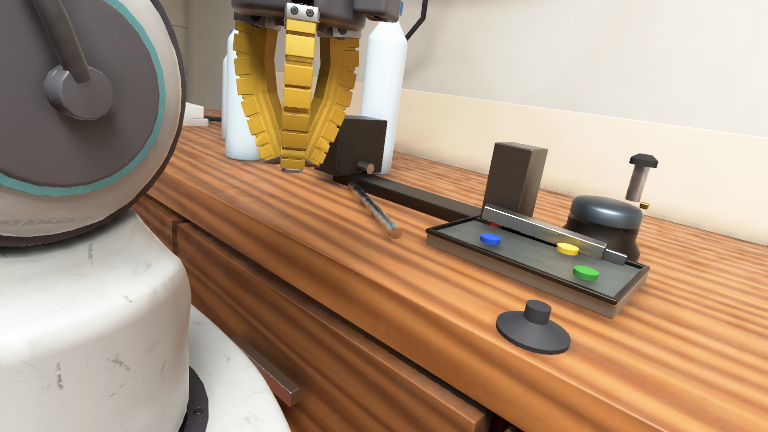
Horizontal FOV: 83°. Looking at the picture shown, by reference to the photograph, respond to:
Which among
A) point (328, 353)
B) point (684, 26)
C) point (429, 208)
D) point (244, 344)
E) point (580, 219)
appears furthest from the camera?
point (684, 26)

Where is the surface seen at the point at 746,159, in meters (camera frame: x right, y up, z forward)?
(0.631, 0.098, 0.751)

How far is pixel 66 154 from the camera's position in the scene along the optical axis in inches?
5.21

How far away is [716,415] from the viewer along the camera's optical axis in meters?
0.288

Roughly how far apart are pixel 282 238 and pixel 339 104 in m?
0.238

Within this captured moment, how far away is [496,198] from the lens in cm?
58.8

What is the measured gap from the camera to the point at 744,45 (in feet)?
2.919

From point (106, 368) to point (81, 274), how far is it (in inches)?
1.37

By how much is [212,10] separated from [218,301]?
82.82 inches

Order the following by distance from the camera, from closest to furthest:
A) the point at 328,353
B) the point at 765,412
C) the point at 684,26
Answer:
1. the point at 765,412
2. the point at 328,353
3. the point at 684,26

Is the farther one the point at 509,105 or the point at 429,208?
the point at 509,105

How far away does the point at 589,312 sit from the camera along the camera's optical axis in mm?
413

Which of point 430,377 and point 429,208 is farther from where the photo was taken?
point 429,208

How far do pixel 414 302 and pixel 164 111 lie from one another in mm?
279

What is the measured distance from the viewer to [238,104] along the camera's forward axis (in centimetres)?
83.3

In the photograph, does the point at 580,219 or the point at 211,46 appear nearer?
the point at 580,219

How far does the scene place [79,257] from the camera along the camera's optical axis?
15.7 cm

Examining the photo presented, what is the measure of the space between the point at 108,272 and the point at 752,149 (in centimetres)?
95.0

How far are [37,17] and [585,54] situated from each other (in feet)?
3.933

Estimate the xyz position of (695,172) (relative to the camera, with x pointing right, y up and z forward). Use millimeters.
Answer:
(579, 81, 802)

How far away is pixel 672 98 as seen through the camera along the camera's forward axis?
98.3cm

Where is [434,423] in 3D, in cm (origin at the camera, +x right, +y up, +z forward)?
(4.4, -18.3, 38.0)

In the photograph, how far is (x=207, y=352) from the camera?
0.896 ft
